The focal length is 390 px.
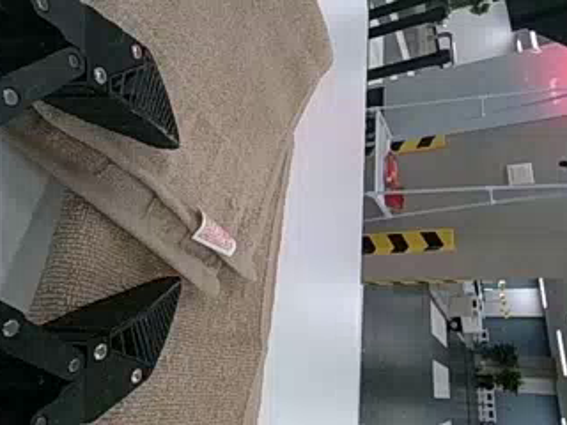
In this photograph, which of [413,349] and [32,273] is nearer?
[32,273]

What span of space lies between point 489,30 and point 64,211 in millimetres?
10225

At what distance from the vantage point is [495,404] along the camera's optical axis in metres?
11.012

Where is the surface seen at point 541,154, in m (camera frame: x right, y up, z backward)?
(1.365, 0.305, -1.907)

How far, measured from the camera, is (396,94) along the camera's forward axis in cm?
250.1

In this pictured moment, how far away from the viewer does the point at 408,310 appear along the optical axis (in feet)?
15.073

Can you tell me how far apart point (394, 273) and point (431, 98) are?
1.170 metres

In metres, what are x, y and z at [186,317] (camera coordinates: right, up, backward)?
(-0.052, -0.058, -0.216)

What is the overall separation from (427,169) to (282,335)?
6.850ft

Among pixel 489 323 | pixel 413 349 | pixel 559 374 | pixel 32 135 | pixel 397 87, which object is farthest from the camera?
pixel 489 323

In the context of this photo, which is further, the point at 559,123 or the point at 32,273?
the point at 559,123

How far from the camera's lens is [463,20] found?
8.685m

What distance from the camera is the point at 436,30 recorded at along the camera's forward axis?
8614 mm

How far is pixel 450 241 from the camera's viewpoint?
1.977 meters

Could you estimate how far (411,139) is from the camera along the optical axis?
232.2cm

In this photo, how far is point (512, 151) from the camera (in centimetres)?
198.8

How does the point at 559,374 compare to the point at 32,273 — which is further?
the point at 559,374

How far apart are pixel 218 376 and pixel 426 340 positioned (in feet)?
19.278

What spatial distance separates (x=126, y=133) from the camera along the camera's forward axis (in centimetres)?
18.3

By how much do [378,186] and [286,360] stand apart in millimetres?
1691

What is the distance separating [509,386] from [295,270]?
13674 mm

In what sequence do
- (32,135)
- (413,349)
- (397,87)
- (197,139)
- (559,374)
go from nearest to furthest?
1. (32,135)
2. (197,139)
3. (397,87)
4. (413,349)
5. (559,374)

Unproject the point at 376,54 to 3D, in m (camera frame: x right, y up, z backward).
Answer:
(1.044, 1.776, -4.207)
